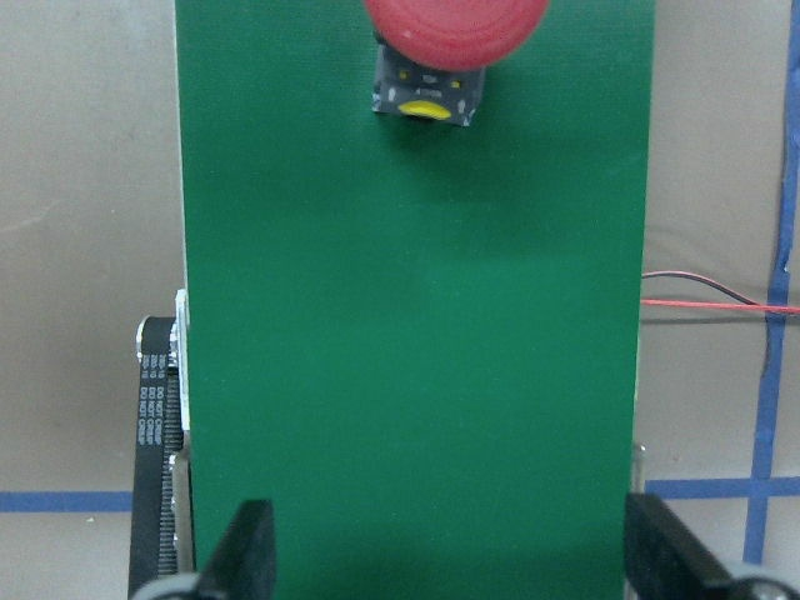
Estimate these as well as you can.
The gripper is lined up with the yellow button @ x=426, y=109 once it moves five millimetres to the left and one hundred twelve millimetres up.
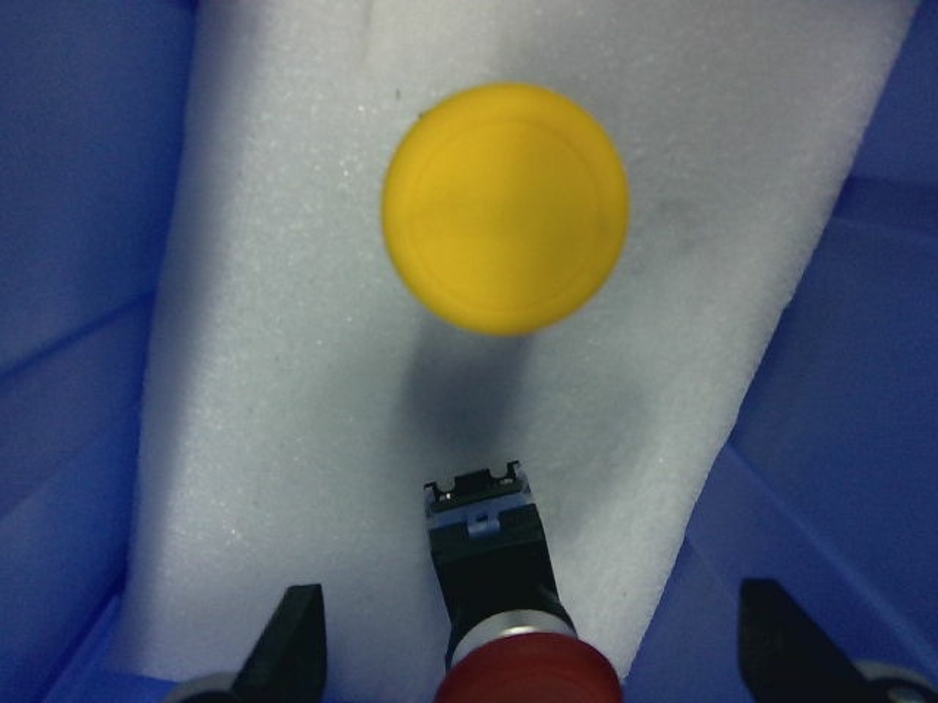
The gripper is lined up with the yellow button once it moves seven millimetres to the left and eighty-nine millimetres up.
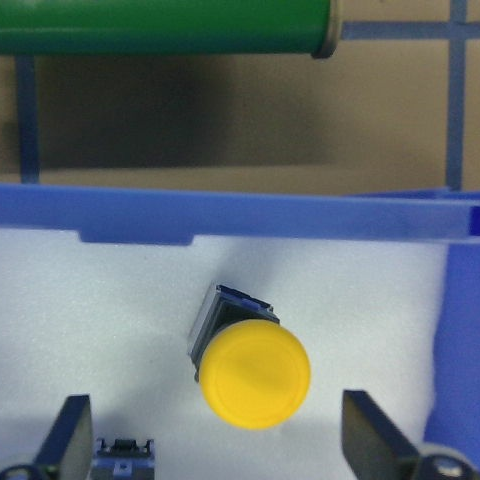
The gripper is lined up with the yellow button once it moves fourteen millimetres to the right and ten millimetres up.
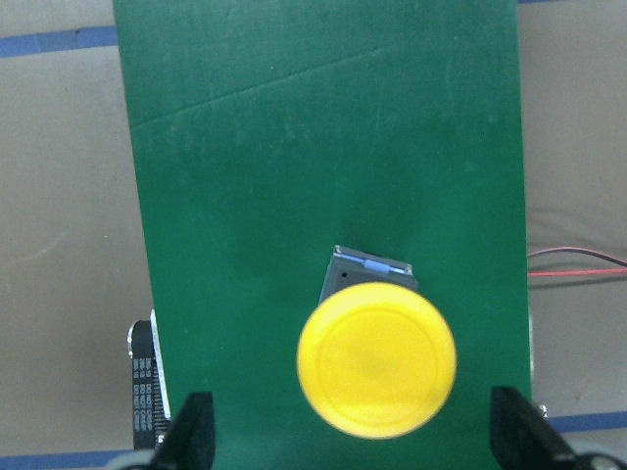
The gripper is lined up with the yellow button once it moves six millimetres to the right and twenty-four millimetres up.
